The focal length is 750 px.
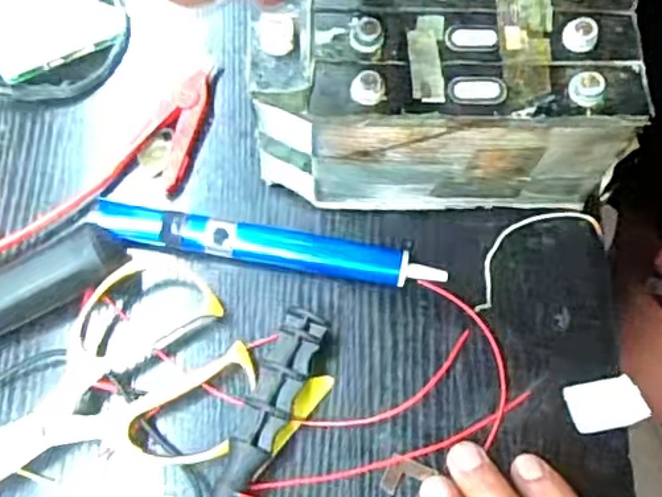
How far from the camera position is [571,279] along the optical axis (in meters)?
0.403

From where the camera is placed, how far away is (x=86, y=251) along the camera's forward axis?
376mm

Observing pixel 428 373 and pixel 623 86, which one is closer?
pixel 623 86

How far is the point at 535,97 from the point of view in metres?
0.326

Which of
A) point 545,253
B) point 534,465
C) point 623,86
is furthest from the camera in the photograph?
point 545,253

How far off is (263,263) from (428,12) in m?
0.155

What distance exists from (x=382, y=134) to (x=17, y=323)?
20.9 cm

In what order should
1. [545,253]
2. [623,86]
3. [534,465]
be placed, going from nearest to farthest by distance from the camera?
[623,86], [534,465], [545,253]

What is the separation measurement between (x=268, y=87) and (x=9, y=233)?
0.176 m

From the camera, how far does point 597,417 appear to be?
379 millimetres

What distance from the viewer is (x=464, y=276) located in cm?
40.2

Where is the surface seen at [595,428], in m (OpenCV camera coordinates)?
(0.133, 0.091, 0.377)

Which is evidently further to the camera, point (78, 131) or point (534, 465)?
point (78, 131)

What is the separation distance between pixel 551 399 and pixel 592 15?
190mm

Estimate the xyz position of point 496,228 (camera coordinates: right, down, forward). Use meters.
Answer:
(0.091, -0.011, 0.411)

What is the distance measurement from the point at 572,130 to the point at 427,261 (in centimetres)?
10.9

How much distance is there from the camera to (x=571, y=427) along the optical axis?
380 millimetres

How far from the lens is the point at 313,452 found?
0.380 m

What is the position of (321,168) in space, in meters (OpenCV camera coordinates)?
(-0.005, -0.040, 0.373)

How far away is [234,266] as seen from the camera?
410mm

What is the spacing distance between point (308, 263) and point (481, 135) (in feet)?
0.385

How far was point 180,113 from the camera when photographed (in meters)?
0.424

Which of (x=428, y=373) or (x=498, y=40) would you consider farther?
(x=428, y=373)
